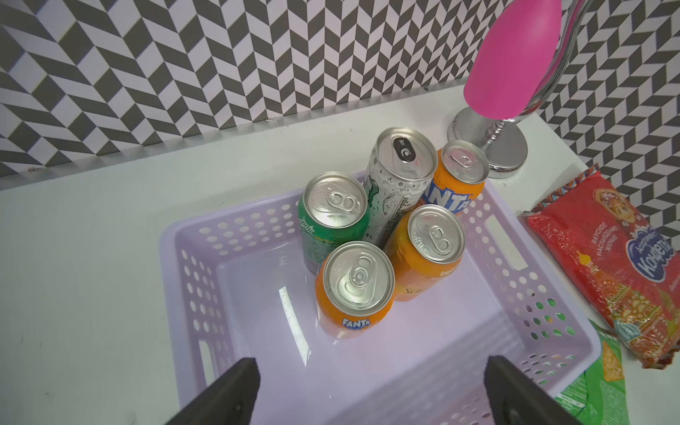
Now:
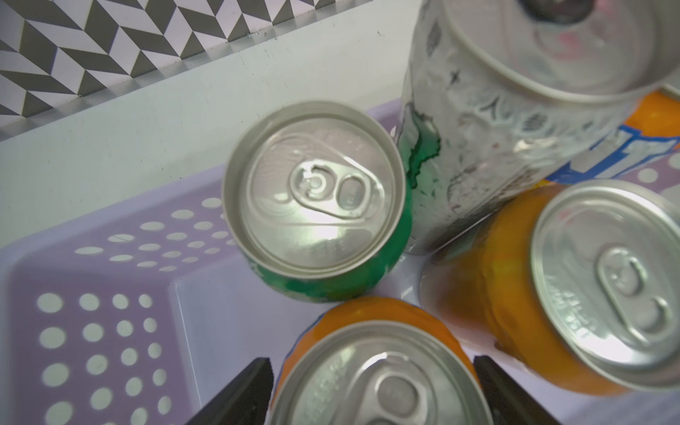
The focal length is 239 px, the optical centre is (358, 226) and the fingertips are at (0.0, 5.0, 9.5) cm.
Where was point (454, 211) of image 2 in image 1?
[385, 216]
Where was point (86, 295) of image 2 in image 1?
[192, 256]
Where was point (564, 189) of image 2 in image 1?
[417, 207]
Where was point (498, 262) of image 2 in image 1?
[401, 233]
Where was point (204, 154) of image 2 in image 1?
[238, 191]
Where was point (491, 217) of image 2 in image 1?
[399, 219]
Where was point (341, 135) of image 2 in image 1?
[344, 184]
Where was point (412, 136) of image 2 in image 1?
[370, 186]
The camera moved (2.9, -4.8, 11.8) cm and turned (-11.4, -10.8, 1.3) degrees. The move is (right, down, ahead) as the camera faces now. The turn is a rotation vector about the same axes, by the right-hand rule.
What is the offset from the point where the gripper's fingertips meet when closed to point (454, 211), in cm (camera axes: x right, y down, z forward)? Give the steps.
In image 1: (385, 216)
Lens distortion: small
Without the rotation = (385, 216) rotated by (11.4, 10.8, -1.3) degrees = (433, 165)
Parallax in y = 165 - 211 = -46 px
Pixels from centre = 165 - 226 = -61 px
Depth = (focal length · move down - pixels from centre · move ahead) / parallax = (239 · (-4.8) - (-61) · 11.8) / (-46) = (-1147.2 - (-719.8)) / (-46) = -427.4 / (-46) = 9.3 cm
Right of the camera = (x - centre x) · depth / focal length = (454 - 358) · 9.3 / 239 = 3.7 cm
Down from the camera = (y - centre y) · depth / focal length = (211 - 226) · 9.3 / 239 = -0.6 cm
From the fingertips = (right, down, depth) - fingertips = (3.7, -0.6, 9.3) - (0.0, 5.0, 9.5) = (3.7, -5.6, -0.2) cm
Between the fingers? no
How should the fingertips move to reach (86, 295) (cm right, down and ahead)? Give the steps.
In image 1: (192, 256)
Lens distortion: small
Without the rotation = (192, 256) rotated by (11.4, 10.8, -1.3) degrees = (253, 210)
Parallax in x = 253 - 86 = 167 px
Pixels from centre = 253 - 358 = -105 px
Depth = (focal length · move right - pixels from centre · move ahead) / parallax = (239 · 2.9 - (-105) · 11.8) / 167 = (693.1 - (-1239)) / 167 = 1932.1 / 167 = 11.6 cm
Right of the camera ≈ -13.3 cm
Down from the camera ≈ 3.1 cm
From the fingertips = (right, down, depth) - fingertips = (-13.3, 3.1, 11.6) - (0.0, 5.0, 9.5) = (-13.3, -1.9, 2.1) cm
Between the fingers? no
